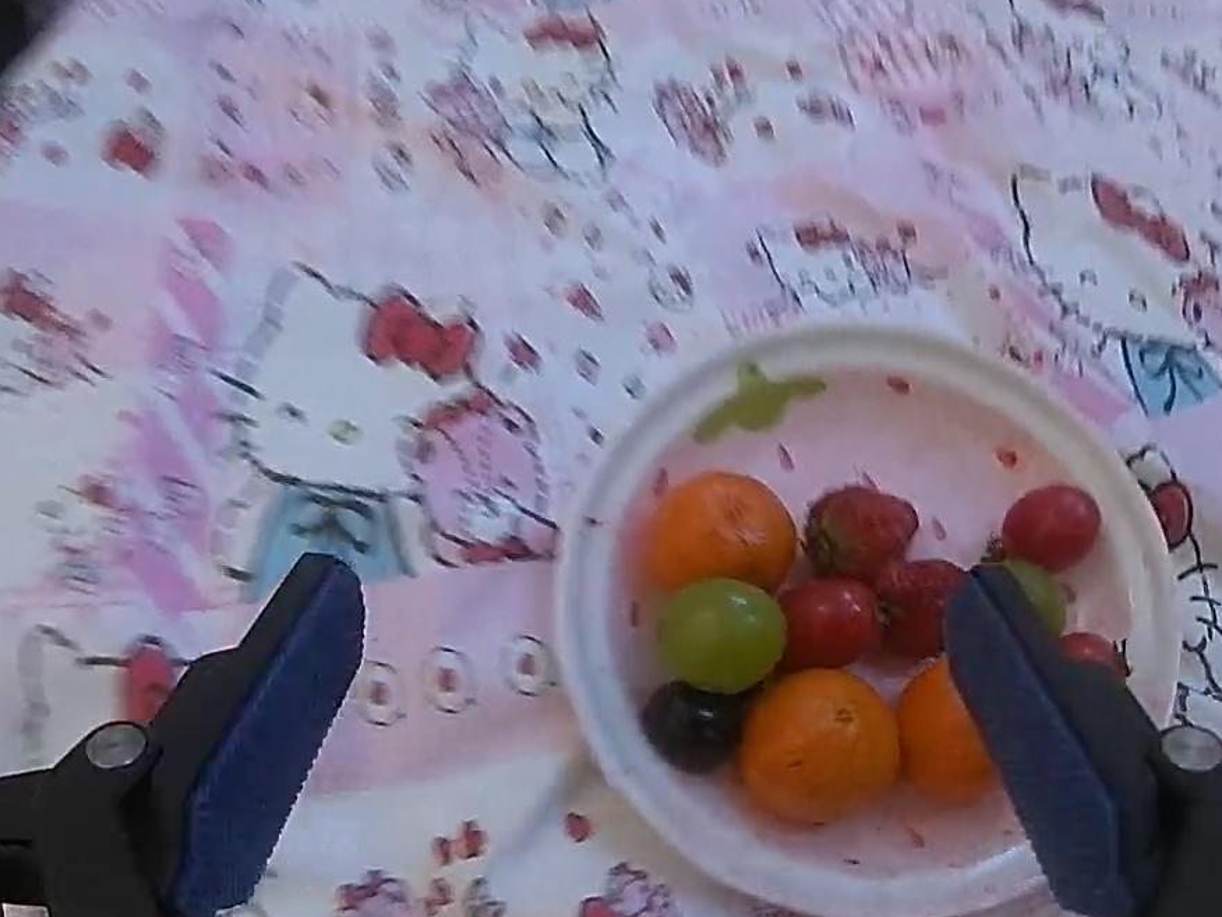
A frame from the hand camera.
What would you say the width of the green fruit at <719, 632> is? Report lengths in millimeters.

34 millimeters

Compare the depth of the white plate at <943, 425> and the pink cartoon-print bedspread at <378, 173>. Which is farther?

the pink cartoon-print bedspread

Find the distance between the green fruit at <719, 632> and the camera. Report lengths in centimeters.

21.5 centimeters

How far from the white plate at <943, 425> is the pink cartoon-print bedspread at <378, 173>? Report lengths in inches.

9.8 inches

